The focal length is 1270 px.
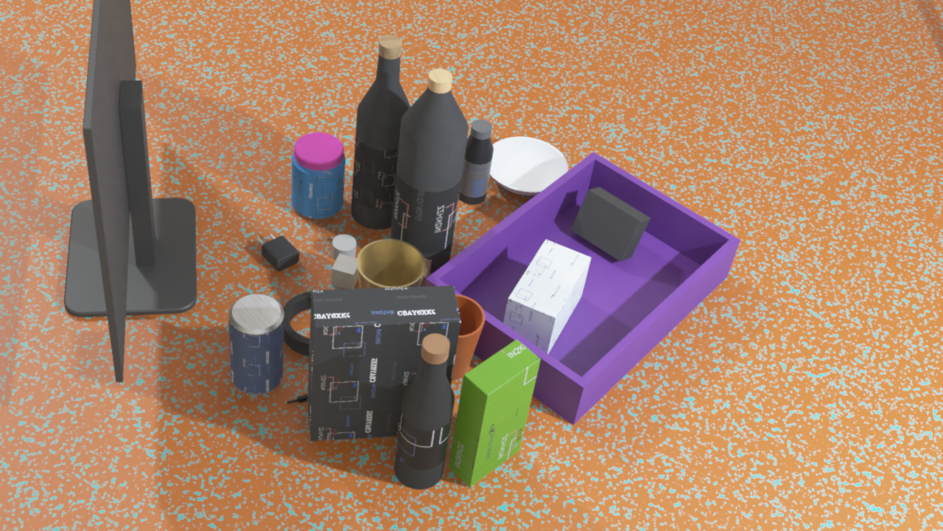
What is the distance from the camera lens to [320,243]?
1801 millimetres

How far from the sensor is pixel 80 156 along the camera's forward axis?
1871mm

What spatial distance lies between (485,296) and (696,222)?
1.065 feet

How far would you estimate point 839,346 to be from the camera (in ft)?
5.811

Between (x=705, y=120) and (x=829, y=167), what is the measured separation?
214 millimetres

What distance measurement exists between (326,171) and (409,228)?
0.497 ft

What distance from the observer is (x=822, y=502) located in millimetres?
1578

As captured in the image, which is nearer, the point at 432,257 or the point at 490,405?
the point at 490,405

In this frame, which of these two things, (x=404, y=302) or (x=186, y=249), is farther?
(x=186, y=249)

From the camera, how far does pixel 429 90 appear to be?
1.596 metres

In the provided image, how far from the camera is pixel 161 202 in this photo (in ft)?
5.932

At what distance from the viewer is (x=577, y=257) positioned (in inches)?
67.74

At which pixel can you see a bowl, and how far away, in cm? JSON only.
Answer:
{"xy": [526, 164], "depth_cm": 196.7}

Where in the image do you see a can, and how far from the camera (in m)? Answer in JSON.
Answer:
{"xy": [256, 344], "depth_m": 1.524}

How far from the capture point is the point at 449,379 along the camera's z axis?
151.1cm

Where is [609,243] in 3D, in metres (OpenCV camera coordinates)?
(0.198, -0.032, 1.823)

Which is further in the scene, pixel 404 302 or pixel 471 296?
pixel 471 296

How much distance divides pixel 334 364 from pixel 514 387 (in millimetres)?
208

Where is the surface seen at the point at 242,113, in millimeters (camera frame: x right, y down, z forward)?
(-359, -238, 1984)
